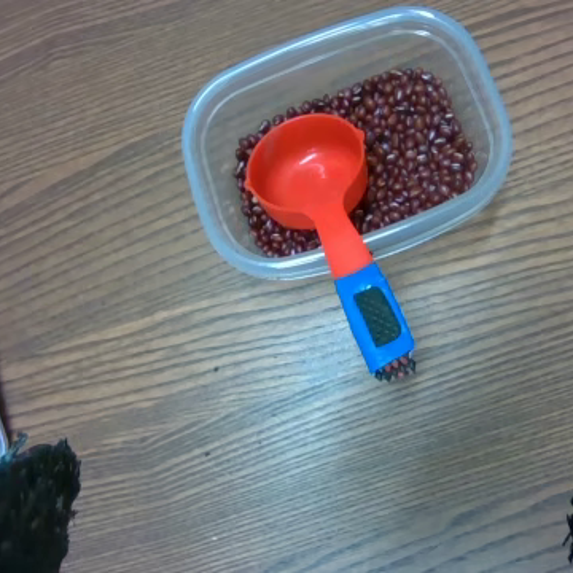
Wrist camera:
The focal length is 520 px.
Operator: I'm teleoperating. How do I nudge the gripper in its own frame to get to the bowl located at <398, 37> in cm? Round it.
Robot: 3 centimeters to the right; 8 centimeters up; 23 centimeters forward
Operator: Tell me which way, left or right, the TCP should go for the orange scoop located at <307, 159>.
Robot: left
Operator: If the hand keeps moving straight where it points, how far until the fingertips are level with the orange scoop located at <307, 159> in cm? Round it.
Robot: roughly 23 centimeters
